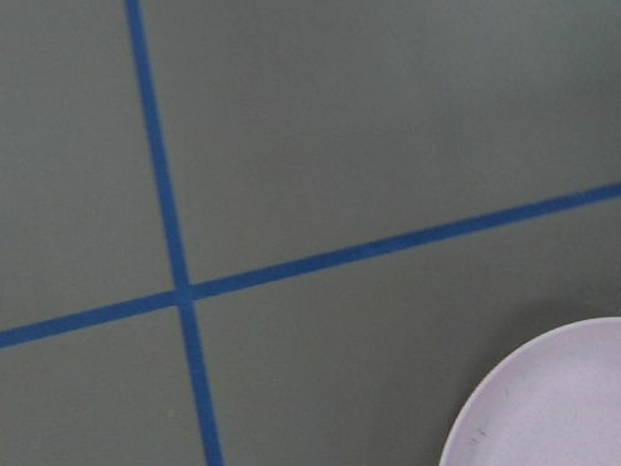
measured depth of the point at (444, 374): 36.7 centimeters
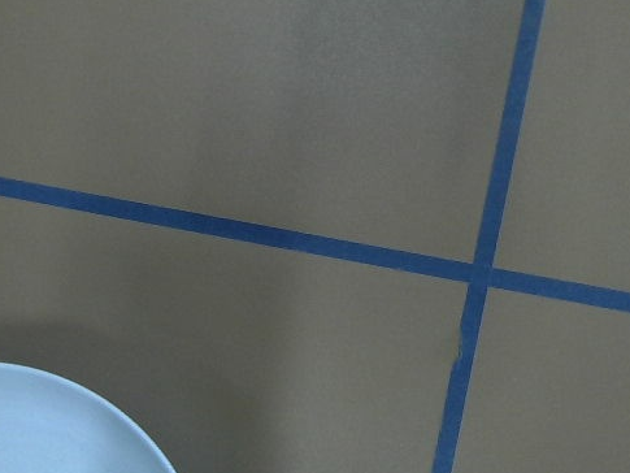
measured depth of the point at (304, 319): 31.2 centimeters
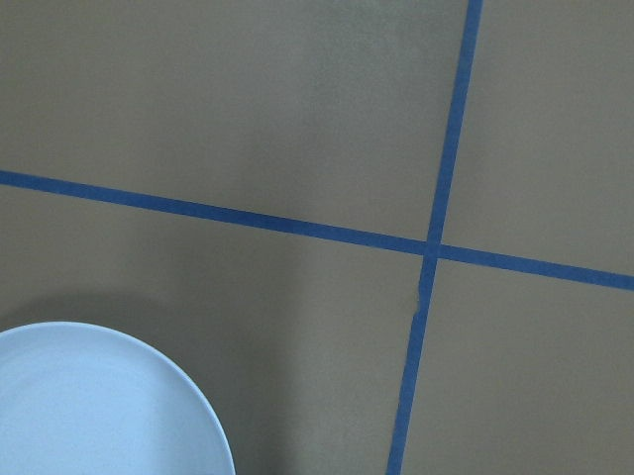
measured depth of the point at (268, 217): 32.2 centimeters
